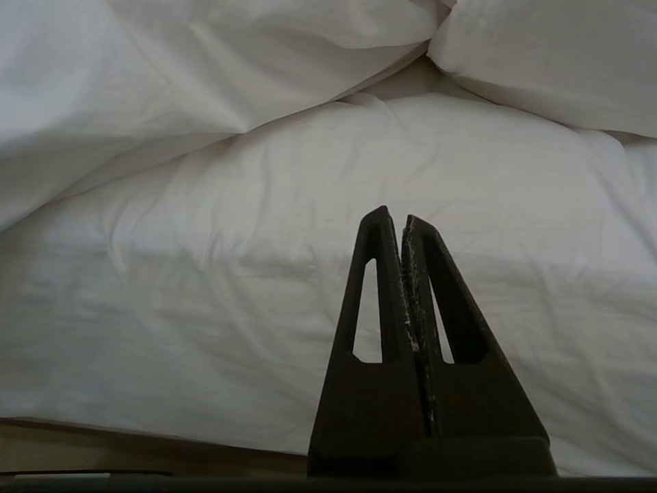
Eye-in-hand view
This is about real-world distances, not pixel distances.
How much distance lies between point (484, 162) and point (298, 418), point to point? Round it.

23 centimetres

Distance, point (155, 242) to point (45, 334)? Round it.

15 centimetres

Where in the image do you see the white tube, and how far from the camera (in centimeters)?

I don't see any white tube in this image.

